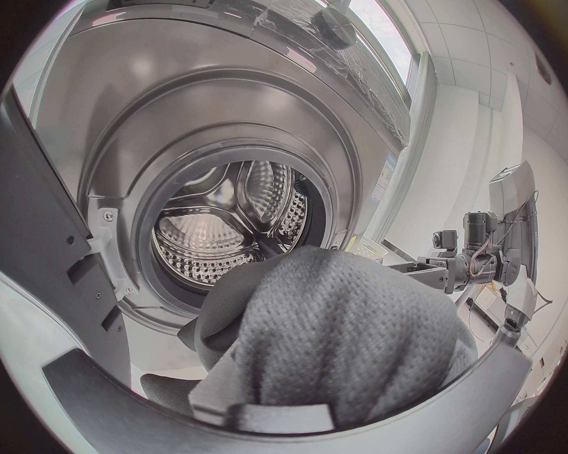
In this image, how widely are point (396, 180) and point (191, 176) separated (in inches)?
75.72

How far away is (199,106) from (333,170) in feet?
0.628

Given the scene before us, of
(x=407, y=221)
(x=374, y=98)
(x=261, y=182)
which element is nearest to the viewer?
(x=374, y=98)

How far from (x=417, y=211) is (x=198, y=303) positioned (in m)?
2.505

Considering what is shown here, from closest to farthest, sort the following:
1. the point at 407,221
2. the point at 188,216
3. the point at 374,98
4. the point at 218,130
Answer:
the point at 218,130 < the point at 374,98 < the point at 188,216 < the point at 407,221

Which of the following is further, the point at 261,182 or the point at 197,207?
the point at 261,182

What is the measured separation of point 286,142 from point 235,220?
1.242 ft

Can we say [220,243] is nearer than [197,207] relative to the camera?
No

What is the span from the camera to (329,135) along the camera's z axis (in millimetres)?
182

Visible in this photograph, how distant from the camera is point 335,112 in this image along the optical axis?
162 mm

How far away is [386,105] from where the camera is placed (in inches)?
7.21

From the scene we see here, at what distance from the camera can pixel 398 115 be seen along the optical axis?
0.211 metres

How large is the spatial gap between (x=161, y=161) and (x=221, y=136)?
61mm

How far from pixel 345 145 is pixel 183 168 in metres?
0.210

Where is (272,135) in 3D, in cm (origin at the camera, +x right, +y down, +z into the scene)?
(-1.3, -9.9, 15.2)

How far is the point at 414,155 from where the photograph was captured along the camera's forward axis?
141.9 cm

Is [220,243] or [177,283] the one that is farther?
[220,243]

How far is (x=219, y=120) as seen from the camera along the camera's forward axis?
4.74 inches

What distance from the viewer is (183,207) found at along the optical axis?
0.395 meters

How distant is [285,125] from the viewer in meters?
0.153

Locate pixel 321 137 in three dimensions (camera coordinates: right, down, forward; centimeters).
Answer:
(4.9, -11.6, 18.0)

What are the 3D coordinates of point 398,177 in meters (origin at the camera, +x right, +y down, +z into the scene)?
(1.283, -0.542, 1.419)

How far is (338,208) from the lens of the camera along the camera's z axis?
27.3cm
